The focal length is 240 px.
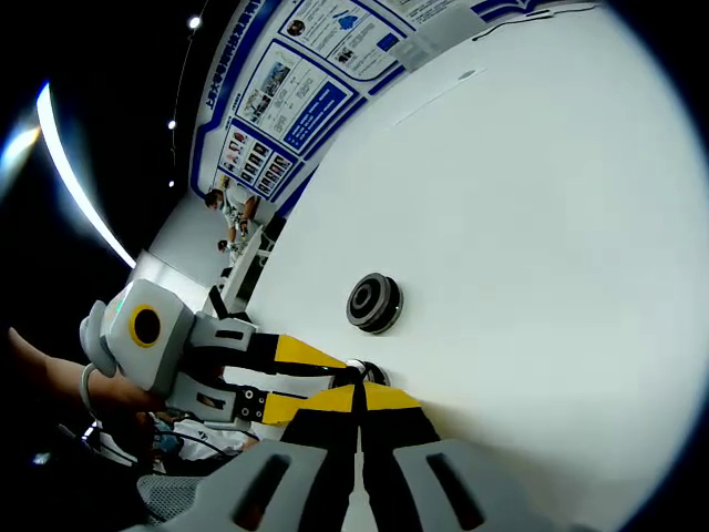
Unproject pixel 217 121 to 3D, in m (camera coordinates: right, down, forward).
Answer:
(-1.791, -1.939, 2.116)

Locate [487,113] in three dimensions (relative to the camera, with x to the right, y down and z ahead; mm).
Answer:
(142, -176, 184)

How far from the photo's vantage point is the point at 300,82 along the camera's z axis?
5.371ft

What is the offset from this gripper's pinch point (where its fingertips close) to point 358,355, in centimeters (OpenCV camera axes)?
(-0.4, -0.1, 4.4)

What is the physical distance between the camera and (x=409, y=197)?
225 millimetres

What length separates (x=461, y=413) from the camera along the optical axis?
0.090 meters

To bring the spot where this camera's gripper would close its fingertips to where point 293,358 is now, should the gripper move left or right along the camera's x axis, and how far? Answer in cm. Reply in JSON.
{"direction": "left", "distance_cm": 4.4}

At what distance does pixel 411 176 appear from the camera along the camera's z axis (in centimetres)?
24.4

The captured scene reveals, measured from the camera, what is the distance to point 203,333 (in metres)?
0.146

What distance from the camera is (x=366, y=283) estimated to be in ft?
0.569

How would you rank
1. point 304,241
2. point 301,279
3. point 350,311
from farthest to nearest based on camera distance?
point 304,241, point 301,279, point 350,311

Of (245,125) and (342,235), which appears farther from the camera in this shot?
(245,125)

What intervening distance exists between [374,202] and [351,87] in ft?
6.911

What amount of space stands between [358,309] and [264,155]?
3133mm

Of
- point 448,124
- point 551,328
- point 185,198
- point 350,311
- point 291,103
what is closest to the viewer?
point 551,328

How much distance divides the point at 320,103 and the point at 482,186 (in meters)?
2.386

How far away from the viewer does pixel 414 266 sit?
0.559ft

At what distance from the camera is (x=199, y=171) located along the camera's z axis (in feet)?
9.864

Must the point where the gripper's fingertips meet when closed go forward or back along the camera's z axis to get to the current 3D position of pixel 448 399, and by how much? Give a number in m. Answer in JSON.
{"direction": "back", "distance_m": 0.026}

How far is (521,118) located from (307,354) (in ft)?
0.867

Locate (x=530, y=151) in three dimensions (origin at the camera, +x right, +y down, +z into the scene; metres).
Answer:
(0.128, -0.092, 0.123)

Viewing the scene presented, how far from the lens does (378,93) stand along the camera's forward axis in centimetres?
167.0

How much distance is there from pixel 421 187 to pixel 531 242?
136mm

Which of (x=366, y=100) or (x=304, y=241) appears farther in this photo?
(x=366, y=100)

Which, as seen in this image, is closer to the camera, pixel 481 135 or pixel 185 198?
pixel 481 135

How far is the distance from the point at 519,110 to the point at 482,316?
20.6 centimetres

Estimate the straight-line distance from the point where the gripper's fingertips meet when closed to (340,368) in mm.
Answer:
19
